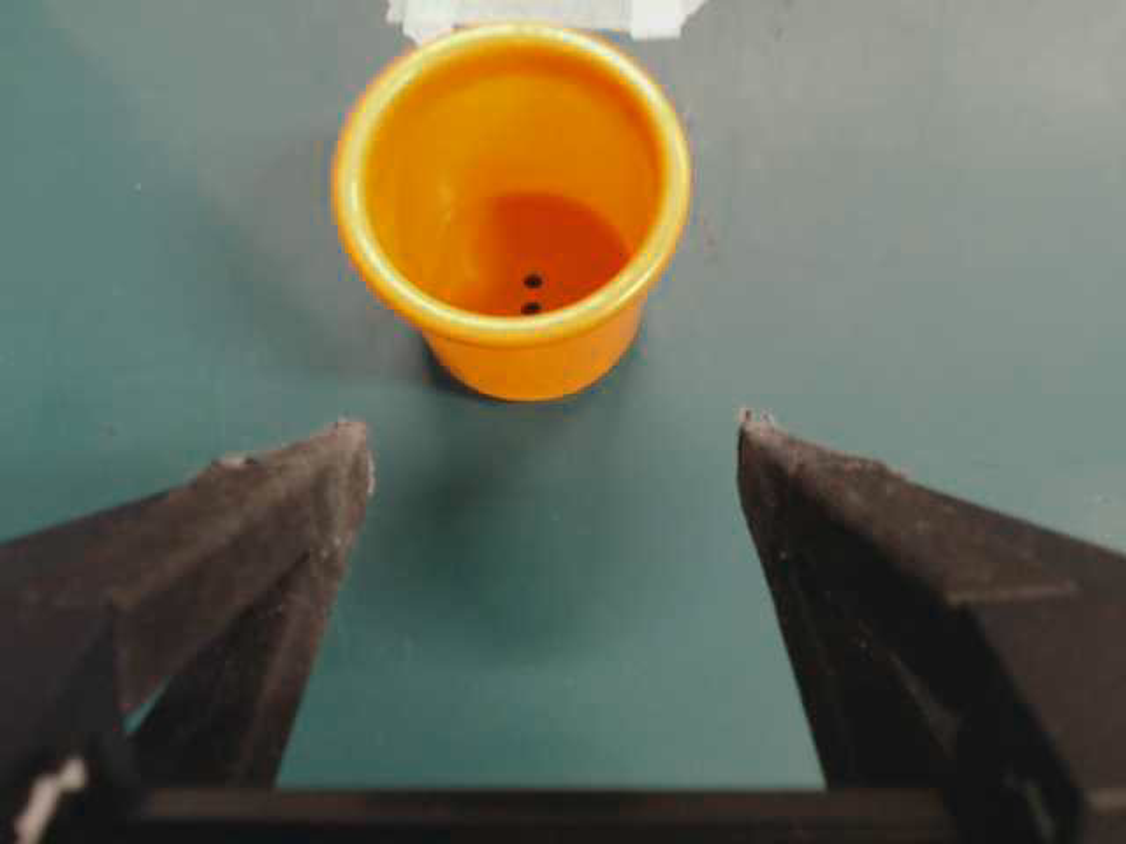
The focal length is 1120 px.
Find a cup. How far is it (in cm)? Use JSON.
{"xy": [514, 167], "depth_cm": 20.7}
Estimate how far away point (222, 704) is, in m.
0.130
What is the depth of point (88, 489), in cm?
22.8
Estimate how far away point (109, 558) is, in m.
0.106
